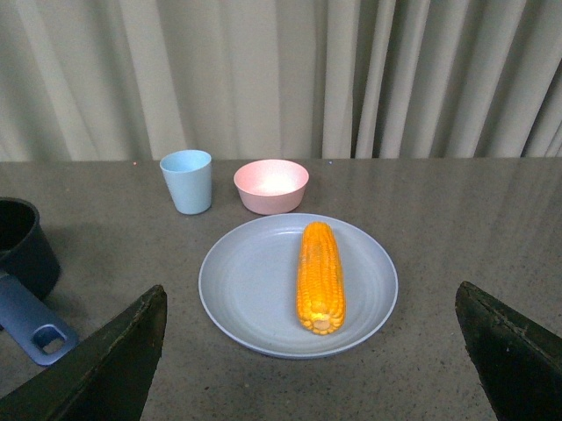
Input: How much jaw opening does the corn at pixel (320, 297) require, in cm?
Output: Approximately 4.9 cm.
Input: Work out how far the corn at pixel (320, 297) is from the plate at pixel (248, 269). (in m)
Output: Approximately 0.123 m.
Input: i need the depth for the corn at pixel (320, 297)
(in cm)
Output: Approximately 34.0 cm.
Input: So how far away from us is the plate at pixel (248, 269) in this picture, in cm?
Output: Approximately 43.4 cm.
